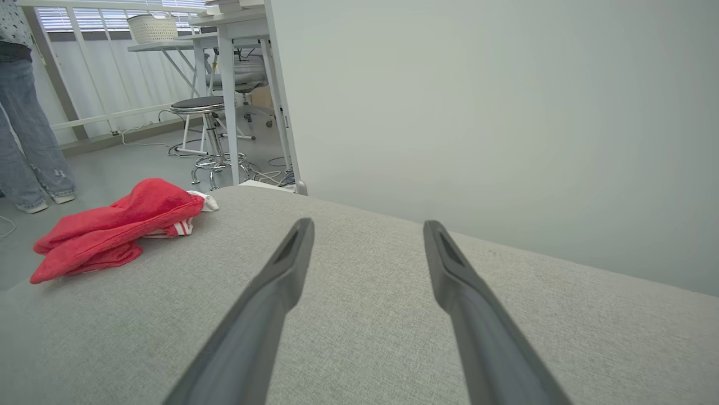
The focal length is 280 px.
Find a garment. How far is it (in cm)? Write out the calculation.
Location: (114, 225)
Opposite edges: (103, 207), (129, 261)
Apparent size = √((129 - 103)² + (261 - 207)²) = 60 px
True size ≈ 8.8 cm
Distance from the camera = focal length · true size / apparent size = 280 · 8.8 / 60 = 41.1 cm
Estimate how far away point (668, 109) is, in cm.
38.6
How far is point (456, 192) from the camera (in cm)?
63.7
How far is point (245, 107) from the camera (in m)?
2.807
